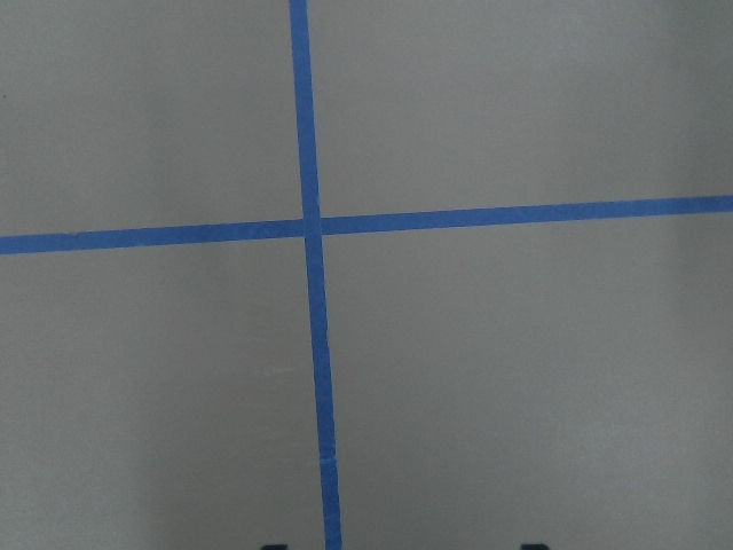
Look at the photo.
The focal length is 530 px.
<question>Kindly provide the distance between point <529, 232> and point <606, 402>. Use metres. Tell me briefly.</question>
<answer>Somewhere around 0.115m.</answer>
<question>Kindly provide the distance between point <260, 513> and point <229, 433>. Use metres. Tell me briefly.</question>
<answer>Somewhere around 0.051m.</answer>
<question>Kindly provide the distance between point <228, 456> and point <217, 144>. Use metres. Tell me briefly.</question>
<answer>Somewhere around 0.180m.</answer>
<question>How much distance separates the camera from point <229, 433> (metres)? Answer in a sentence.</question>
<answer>That's 0.310m.</answer>
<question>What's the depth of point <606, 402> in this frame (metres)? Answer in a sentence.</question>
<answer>It's about 0.325m away.</answer>
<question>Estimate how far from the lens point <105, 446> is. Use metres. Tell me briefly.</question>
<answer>Looks like 0.305m.</answer>
